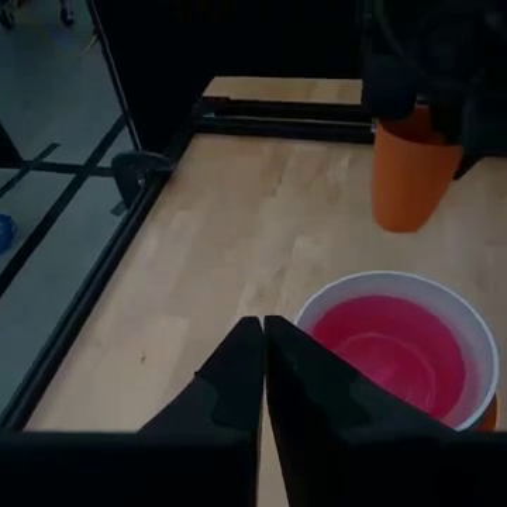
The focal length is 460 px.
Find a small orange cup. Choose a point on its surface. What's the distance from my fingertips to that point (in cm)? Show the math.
Where the fingertips would meet: pixel (259, 337), depth ≈ 11.0 cm
Small orange cup: pixel (416, 161), depth ≈ 38.5 cm
Ahead = object depth - fingertip depth = 38.5 - 11.0 = 27.5 cm
Right of the fingertips ≈ 15.9 cm
Down from the fingertips ≈ -10.1 cm
Straight-line distance = sqrt(ahead^2 + right^2 + down^2) = sqrt(27.5^2 + 15.9^2 + (-10.1)^2) = 33.3 cm
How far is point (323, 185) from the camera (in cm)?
65.2
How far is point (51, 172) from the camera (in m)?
2.264
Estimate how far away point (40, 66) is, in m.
3.136
